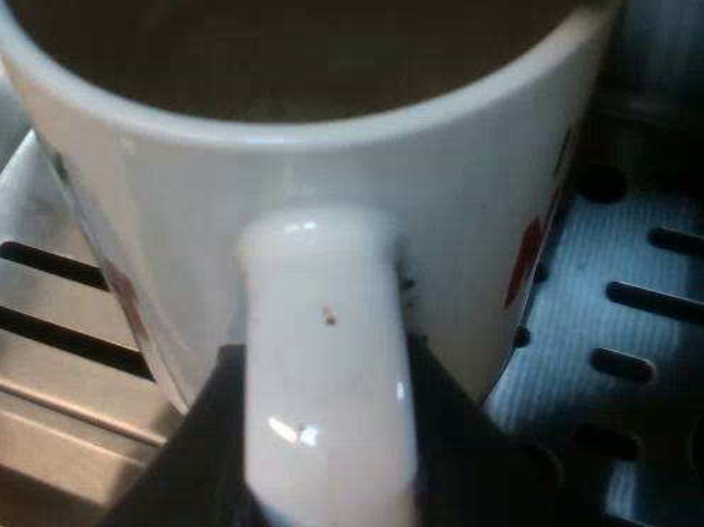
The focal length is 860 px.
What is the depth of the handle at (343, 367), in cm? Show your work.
Actual span ≈ 1.6 cm
Endpoints: (245, 369), (406, 366)
Apparent span = √((406 − 245)² + (369 − 366)²) = 161 px
Distance from the camera = focal length × actual span / apparent span = 860 × 1.6 / 161 = 8.5 cm
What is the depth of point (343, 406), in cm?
8.0
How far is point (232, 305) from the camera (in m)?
0.112
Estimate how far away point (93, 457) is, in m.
0.181
